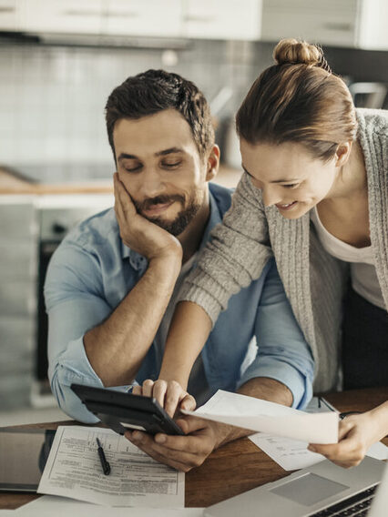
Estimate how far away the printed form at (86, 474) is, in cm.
131.4
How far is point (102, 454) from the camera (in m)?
1.33
